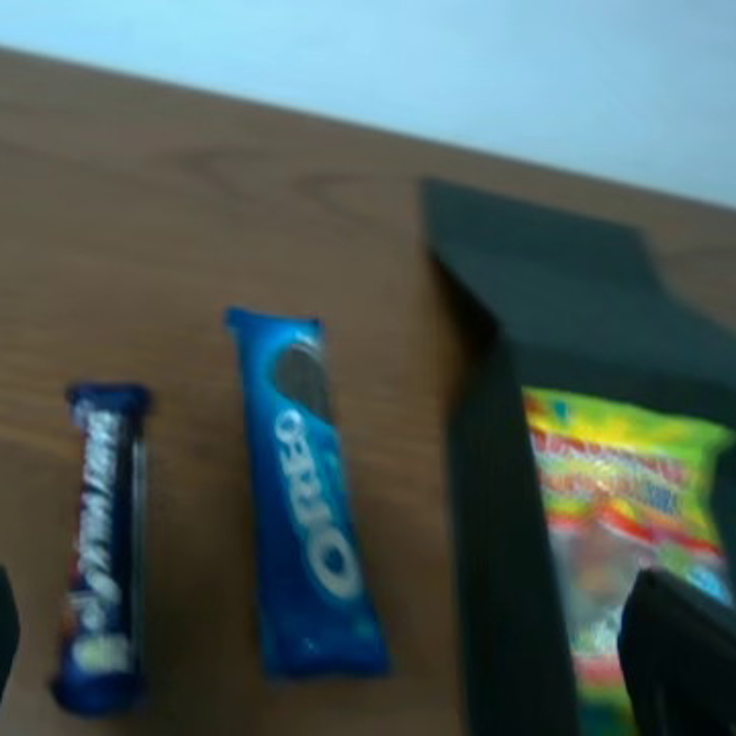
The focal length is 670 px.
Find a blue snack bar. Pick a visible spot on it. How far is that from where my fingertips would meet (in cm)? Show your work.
Where the fingertips would meet: at (307, 603), depth ≈ 9.5 cm
Blue snack bar: at (319, 626), depth ≈ 26.0 cm
Forward = object depth − fingertip depth = 26.0 − 9.5 = 16.5 cm
Right of the fingertips ≈ 0.3 cm
Down from the fingertips ≈ 6.8 cm
Total distance = √(forward² + right² + down²) = √(16.5² + 0.3² + 6.8²) = 17.8 cm
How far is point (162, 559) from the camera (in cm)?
29.5
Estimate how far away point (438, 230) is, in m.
0.50
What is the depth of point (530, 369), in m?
0.34
